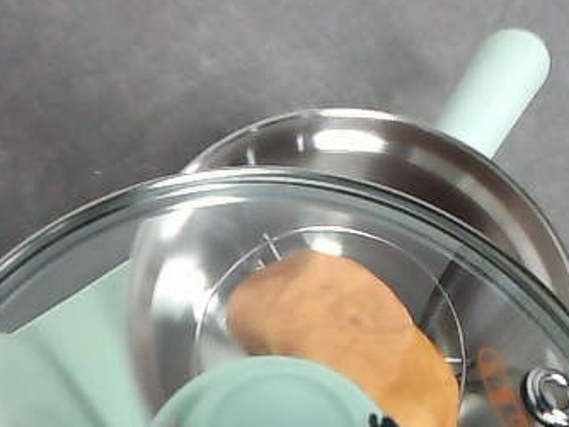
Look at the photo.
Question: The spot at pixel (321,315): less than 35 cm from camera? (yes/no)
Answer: yes

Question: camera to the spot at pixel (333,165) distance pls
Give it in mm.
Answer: 280 mm

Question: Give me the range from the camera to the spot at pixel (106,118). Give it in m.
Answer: 0.442 m

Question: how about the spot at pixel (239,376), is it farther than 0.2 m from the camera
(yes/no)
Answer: no

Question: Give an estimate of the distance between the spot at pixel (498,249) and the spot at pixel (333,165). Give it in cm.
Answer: 11.6 cm

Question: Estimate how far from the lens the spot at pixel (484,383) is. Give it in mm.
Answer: 172 mm

